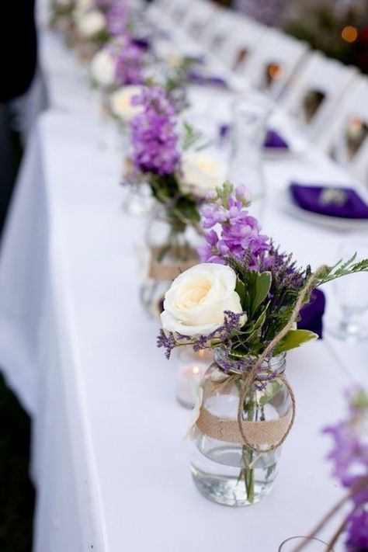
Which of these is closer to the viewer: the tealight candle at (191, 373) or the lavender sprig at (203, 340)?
lavender sprig
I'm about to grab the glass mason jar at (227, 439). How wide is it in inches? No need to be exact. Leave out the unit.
4
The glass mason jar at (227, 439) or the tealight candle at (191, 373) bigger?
glass mason jar
